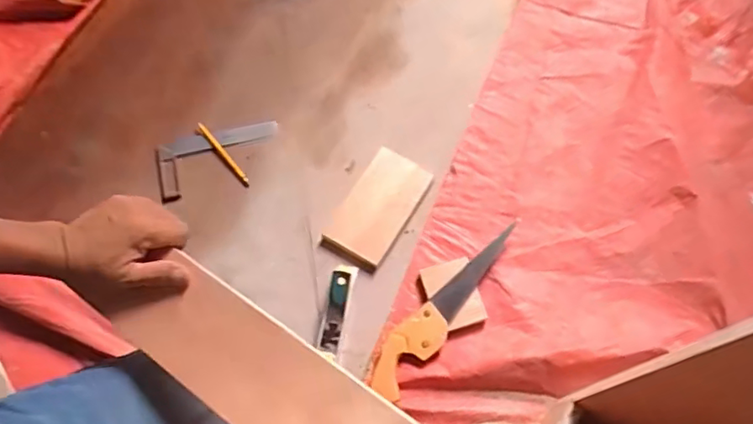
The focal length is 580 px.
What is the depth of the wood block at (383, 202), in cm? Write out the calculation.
Opposite edges: (409, 158), (342, 258)
Actual span ≈ 19.1 cm
Span in pixels = sqrt((409 - 342)^2 + (258 - 158)^2) = 120 px
Depth = focal length * actual span / span in pixels = 580 * 19.1 / 120 = 92.3 cm
